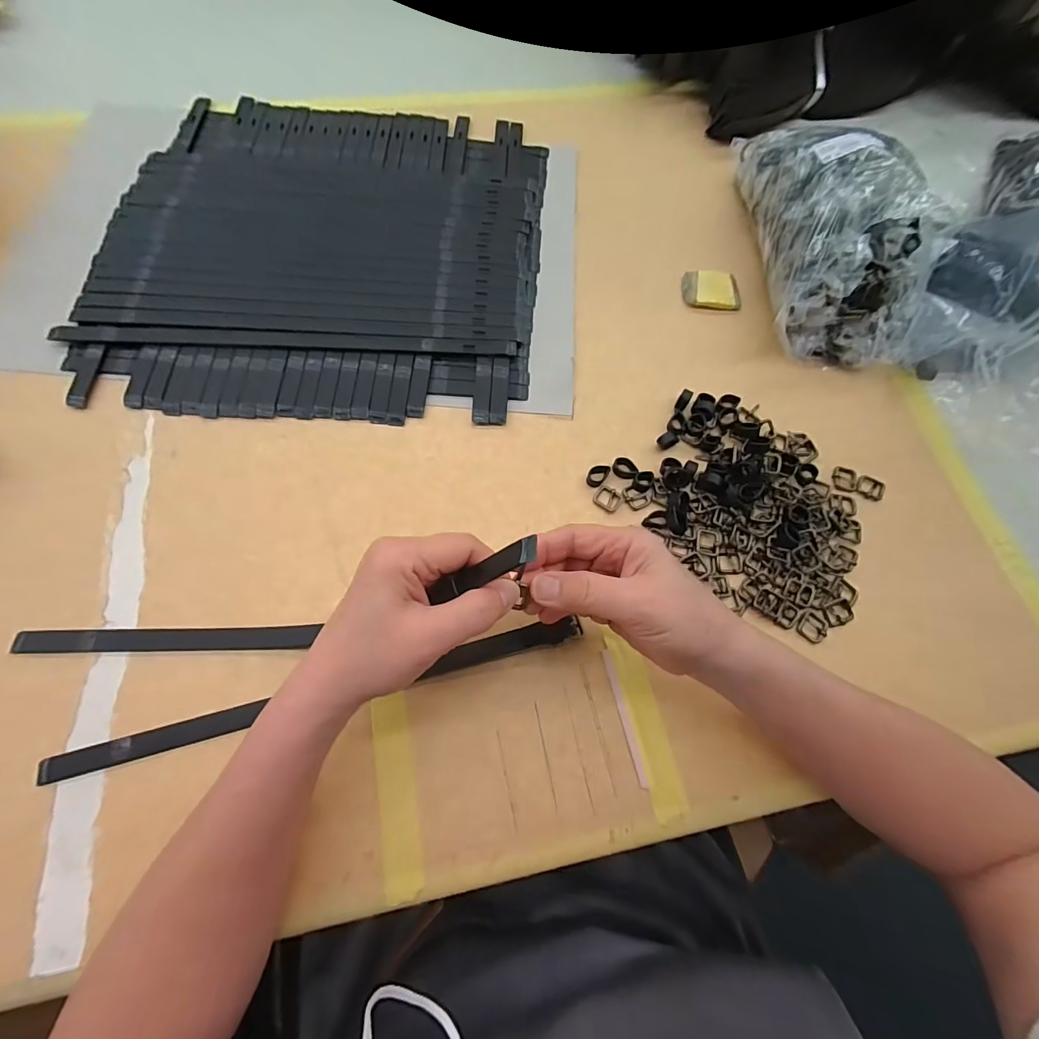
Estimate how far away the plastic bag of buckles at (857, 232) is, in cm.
44.1
